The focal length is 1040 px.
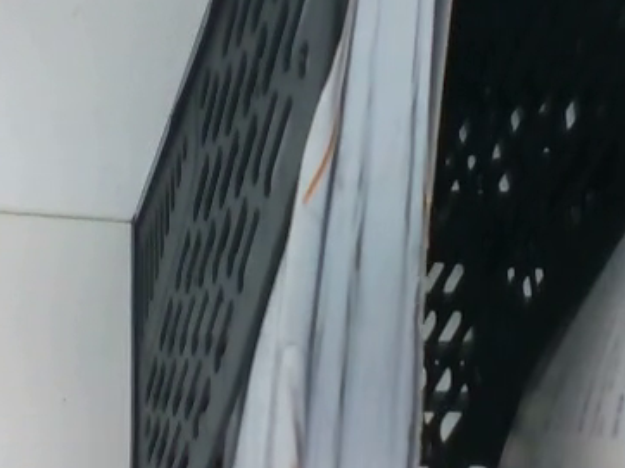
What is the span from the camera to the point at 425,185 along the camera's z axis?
0.557 ft

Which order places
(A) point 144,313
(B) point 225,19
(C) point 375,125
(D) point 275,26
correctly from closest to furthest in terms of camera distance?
(C) point 375,125, (D) point 275,26, (B) point 225,19, (A) point 144,313

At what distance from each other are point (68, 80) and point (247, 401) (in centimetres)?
20.3

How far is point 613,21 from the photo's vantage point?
0.786 ft

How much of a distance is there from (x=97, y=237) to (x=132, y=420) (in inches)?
3.87

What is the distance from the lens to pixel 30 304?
0.460 m

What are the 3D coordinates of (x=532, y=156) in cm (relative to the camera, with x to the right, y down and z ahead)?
(5.7, -2.0, 26.7)

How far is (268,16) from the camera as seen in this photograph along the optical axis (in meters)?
0.235

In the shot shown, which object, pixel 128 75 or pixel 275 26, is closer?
pixel 275 26

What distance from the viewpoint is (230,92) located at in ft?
0.902

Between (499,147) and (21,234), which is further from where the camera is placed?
(21,234)

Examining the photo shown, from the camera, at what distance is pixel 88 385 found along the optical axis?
45.0cm

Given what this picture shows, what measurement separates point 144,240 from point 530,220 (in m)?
0.199

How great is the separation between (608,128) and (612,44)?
0.020 m

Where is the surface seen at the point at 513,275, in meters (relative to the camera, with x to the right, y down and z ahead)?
(0.053, 0.011, 0.270)

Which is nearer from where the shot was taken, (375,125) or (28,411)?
(375,125)

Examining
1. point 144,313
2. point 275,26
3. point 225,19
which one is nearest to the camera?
point 275,26

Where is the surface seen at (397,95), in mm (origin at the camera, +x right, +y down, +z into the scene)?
(14, -23, 175)

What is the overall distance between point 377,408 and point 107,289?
13.03 inches

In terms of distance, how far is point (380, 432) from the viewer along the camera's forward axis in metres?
0.155

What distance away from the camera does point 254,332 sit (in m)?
0.239

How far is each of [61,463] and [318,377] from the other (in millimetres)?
304

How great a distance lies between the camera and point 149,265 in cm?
40.5
